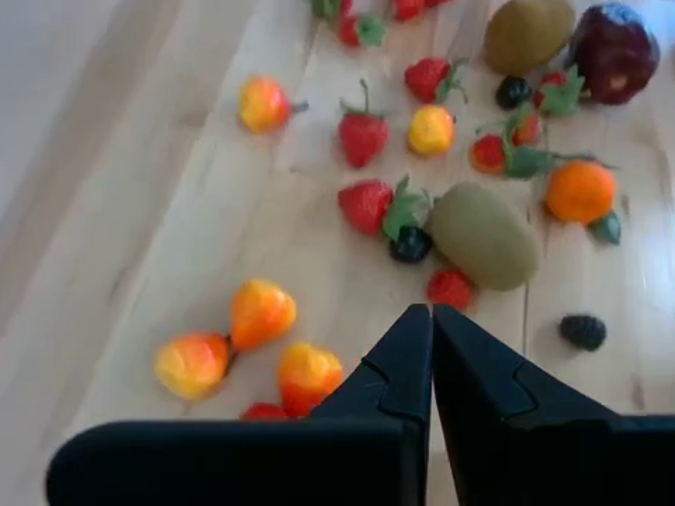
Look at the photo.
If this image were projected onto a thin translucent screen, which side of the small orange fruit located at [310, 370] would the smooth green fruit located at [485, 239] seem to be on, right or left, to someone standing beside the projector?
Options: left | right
right
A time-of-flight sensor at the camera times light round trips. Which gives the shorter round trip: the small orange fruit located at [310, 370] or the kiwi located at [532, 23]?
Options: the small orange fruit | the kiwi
the small orange fruit
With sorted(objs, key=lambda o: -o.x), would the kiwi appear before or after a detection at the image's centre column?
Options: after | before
before
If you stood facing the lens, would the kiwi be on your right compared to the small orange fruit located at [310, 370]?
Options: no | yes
no
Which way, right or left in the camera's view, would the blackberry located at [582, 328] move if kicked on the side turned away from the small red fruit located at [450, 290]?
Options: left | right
left
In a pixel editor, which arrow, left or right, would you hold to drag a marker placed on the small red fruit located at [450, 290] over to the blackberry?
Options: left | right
right
